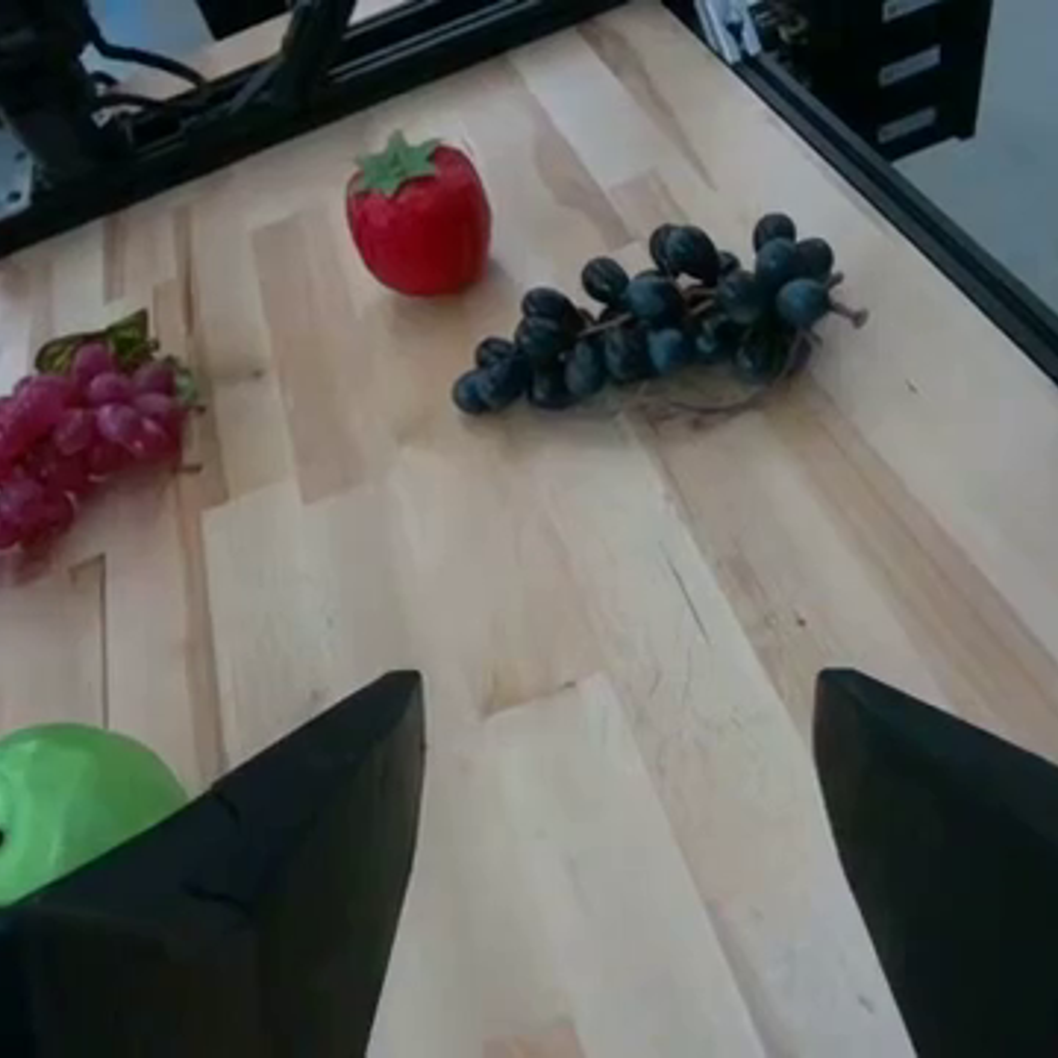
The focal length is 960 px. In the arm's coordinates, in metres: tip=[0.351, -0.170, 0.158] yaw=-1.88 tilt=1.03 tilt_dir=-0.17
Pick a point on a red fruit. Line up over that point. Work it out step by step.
Red fruit: pixel (415, 189)
Going straight down, the gripper lands at: (728, 1016)
Gap right in the image ≈ -0.089 m
Gap up in the image ≈ 0.313 m
Image right, in the arm's axes = (cos(yaw), sin(yaw)) = (cos(-1.88), sin(-1.88)) = (-0.304, -0.953)
Image up, in the arm's axes = (-sin(yaw), cos(yaw)) = (0.953, -0.304)
Move = gap right * image right + gap up * image up = -0.089 * (-0.304, -0.953) + 0.313 * (0.953, -0.304) = (0.325, -0.010) m
Goal = tip + move = (0.351, -0.170) + (0.325, -0.010) = (0.676, -0.180) m
Distance to move = sqrt(0.325^2 + (-0.010)^2) = 0.325 m
Lined up already (within 0.02 m)? 0.325 >= 0.02, so no
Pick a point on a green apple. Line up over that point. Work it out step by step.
Green apple: pixel (54, 792)
Going straight down, the gripper lands at: (728, 1016)
Gap right in the image ≈ -0.168 m
Gap up in the image ≈ 0.049 m
Image right, in the arm's axes = (cos(yaw), sin(yaw)) = (cos(-1.88), sin(-1.88)) = (-0.304, -0.953)
Image up, in the arm's axes = (-sin(yaw), cos(yaw)) = (0.953, -0.304)
Move = gap right * image right + gap up * image up = -0.168 * (-0.304, -0.953) + 0.049 * (0.953, -0.304) = (0.098, 0.145) m
Goal = tip + move = (0.351, -0.170) + (0.098, 0.145) = (0.449, -0.025) m
Distance to move = sqrt(0.098^2 + 0.145^2) = 0.175 m
Lined up already (within 0.02 m)? 0.175 >= 0.02, so no
